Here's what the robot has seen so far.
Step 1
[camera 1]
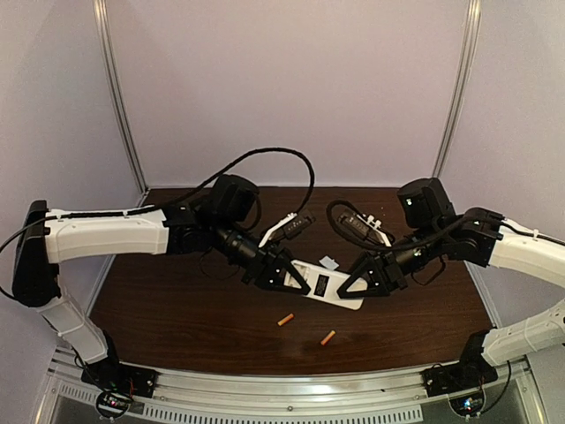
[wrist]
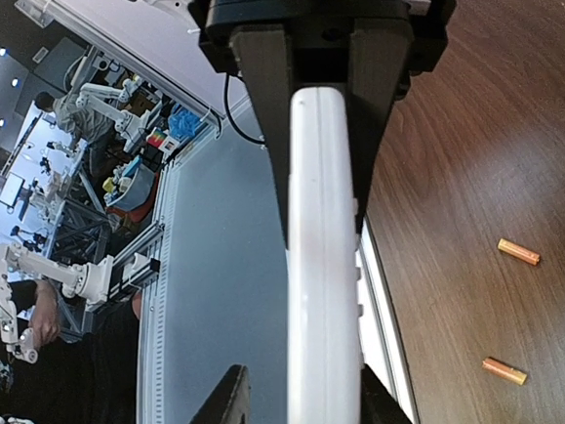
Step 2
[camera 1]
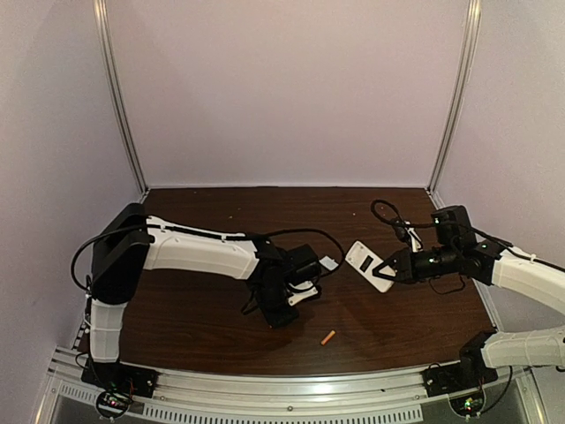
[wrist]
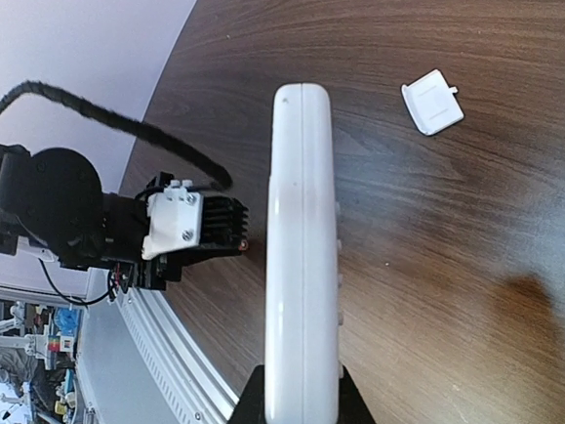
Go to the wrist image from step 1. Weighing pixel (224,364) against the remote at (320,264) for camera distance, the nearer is the remote at (320,264).
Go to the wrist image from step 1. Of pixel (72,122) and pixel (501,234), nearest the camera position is pixel (501,234).
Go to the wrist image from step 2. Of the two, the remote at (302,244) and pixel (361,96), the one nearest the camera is the remote at (302,244).
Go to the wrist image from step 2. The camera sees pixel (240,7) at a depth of 490 millimetres.
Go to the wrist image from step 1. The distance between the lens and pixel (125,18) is 571 millimetres.
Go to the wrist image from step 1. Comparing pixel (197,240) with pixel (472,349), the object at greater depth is pixel (197,240).
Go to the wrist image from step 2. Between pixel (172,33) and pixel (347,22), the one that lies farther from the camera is pixel (172,33).
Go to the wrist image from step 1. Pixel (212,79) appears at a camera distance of 726 millimetres.
